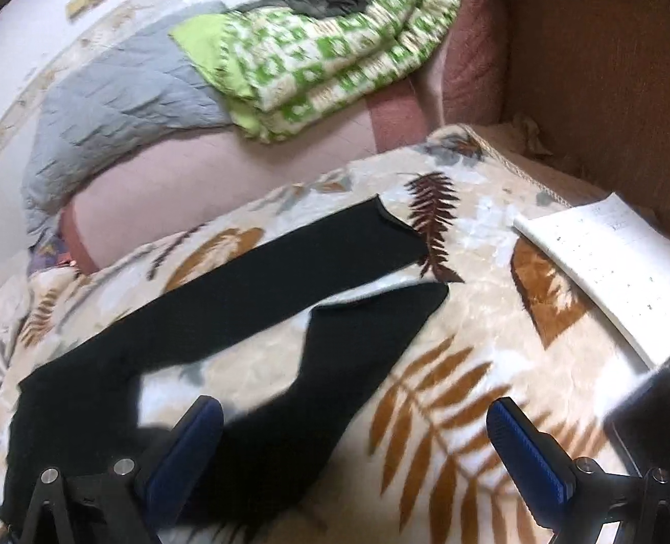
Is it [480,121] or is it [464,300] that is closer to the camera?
[464,300]

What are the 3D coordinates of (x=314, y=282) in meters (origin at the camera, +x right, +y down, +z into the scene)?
(-0.018, 0.009, 0.278)

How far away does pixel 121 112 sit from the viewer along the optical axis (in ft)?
1.355

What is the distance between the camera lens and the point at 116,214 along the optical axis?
1.669 feet

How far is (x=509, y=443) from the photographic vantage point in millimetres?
80

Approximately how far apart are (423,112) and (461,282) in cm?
41.5

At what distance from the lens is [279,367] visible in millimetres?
227

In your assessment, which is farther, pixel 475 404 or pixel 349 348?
pixel 349 348

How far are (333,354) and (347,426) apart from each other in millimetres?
55

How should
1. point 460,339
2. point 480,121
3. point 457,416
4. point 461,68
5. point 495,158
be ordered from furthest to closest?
1. point 480,121
2. point 461,68
3. point 495,158
4. point 460,339
5. point 457,416

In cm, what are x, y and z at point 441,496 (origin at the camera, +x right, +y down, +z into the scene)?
(5.6, 11.9, 12.9)

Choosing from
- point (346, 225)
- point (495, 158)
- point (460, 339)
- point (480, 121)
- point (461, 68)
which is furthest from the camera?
point (480, 121)

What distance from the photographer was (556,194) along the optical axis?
0.999 feet

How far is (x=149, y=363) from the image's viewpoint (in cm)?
24.9

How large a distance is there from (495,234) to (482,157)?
7.56 inches

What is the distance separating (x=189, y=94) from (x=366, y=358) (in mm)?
493

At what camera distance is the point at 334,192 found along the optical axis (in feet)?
1.400

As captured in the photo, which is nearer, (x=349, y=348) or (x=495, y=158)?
(x=349, y=348)

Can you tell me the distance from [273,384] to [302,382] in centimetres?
2.5

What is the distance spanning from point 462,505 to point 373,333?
132 mm

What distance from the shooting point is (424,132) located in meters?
0.522

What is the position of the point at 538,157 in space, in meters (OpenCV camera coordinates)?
(0.296, -0.180, 0.374)

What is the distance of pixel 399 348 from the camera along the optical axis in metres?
0.209
